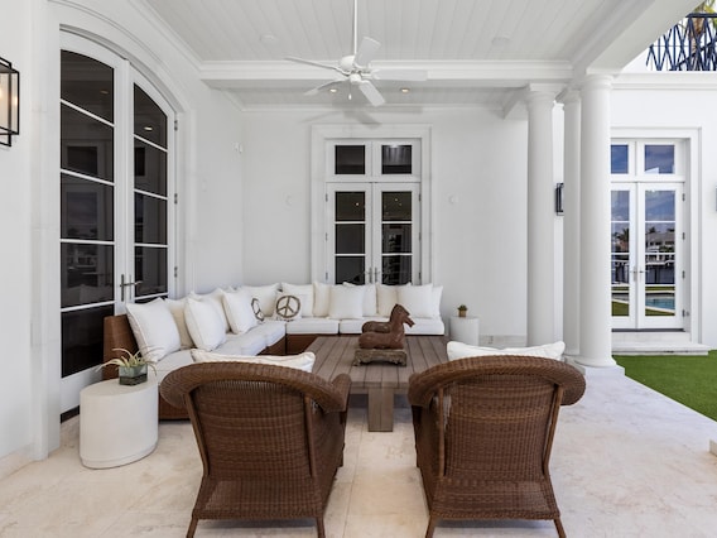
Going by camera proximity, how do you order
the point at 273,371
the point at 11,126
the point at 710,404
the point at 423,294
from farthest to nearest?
the point at 423,294 > the point at 710,404 > the point at 11,126 > the point at 273,371

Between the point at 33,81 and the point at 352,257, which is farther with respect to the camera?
the point at 352,257

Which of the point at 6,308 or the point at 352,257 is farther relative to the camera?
the point at 352,257

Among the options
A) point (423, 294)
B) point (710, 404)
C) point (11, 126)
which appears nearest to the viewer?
point (11, 126)

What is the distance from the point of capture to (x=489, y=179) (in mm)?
6340

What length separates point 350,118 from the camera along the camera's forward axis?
638 cm

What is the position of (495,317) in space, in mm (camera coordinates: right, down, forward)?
(1950, 691, 6343)

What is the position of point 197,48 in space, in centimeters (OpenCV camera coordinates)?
(-170, -233, 475)

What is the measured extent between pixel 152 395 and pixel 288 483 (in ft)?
4.50

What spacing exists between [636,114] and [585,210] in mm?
2565

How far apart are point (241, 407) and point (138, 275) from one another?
271 cm

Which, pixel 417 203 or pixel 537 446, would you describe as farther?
pixel 417 203

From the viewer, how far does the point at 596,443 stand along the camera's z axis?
9.92 ft

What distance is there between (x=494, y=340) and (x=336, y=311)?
7.81ft

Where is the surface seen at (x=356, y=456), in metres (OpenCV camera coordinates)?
(-0.01, 1.18, 2.82)

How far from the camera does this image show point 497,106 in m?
6.30

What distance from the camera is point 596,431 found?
3.25 metres

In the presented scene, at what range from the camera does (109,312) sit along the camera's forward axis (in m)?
3.61

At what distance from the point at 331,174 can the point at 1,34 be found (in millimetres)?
4241

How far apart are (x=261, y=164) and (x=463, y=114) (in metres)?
2.98

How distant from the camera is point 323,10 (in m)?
3.97

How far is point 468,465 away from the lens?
1.92 metres

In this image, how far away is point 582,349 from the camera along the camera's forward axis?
4831 mm
